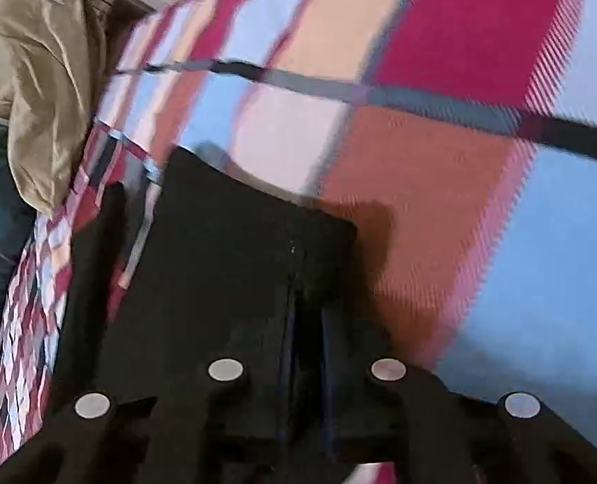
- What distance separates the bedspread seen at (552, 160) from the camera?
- 83 millimeters
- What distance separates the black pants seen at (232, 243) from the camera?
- 156 millimeters
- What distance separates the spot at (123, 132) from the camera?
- 351 millimeters
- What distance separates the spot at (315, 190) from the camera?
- 137 millimeters
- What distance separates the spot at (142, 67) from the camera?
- 371 millimeters
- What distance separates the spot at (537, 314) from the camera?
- 80 millimeters
